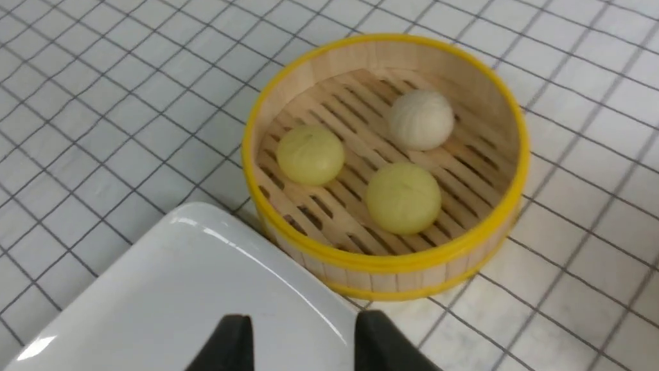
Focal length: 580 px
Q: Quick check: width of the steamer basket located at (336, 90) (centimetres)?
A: Somewhere near 21.4 cm.
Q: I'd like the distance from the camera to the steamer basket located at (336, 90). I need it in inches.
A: It's 21.6 in away.
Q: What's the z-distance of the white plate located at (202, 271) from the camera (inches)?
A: The camera is 19.6 in from the white plate located at (202, 271).
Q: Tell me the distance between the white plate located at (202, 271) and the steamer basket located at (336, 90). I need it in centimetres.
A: That's roughly 20.9 cm.
